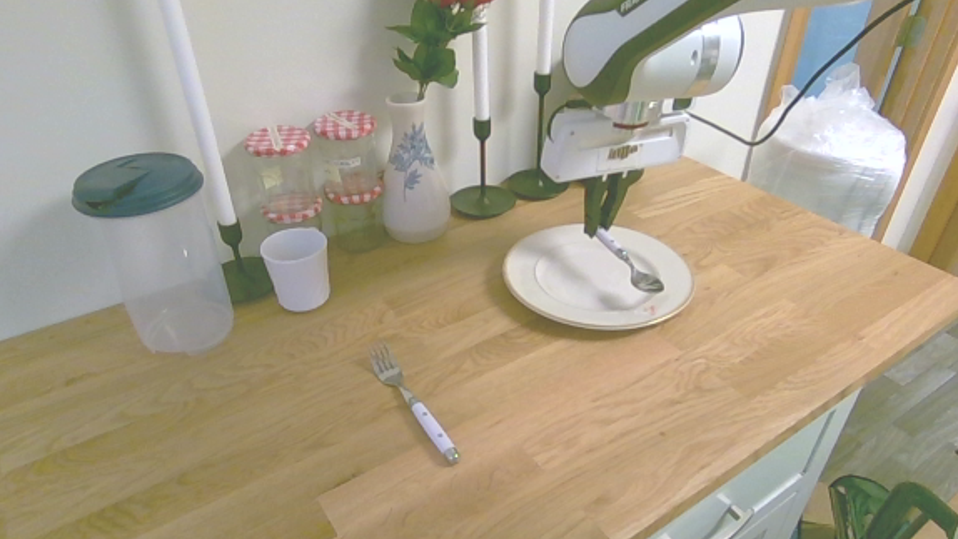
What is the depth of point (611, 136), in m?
0.792
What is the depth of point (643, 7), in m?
0.550
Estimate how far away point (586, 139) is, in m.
0.779
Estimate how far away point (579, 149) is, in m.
0.781
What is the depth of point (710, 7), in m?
0.499
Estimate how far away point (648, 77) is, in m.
0.620
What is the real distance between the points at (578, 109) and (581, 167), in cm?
7.0
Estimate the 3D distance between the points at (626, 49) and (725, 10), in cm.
9.4
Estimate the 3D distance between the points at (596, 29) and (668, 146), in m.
0.277
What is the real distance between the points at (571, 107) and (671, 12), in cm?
23.5
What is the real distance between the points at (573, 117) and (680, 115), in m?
0.143
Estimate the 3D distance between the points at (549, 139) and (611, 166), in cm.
9.3
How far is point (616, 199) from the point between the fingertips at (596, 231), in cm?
5.5
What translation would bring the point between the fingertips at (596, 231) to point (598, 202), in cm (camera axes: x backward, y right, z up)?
4.6, -0.7, 3.1
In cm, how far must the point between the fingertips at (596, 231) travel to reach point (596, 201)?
6.0
